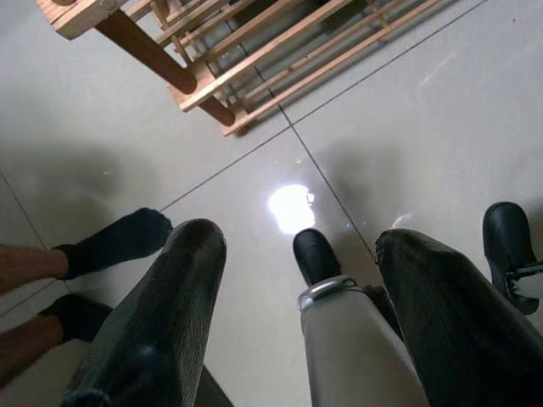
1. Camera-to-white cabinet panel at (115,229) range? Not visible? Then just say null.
null
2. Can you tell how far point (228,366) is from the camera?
70.6 centimeters
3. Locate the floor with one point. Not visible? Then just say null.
(423,127)
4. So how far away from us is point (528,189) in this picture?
60.5 centimeters
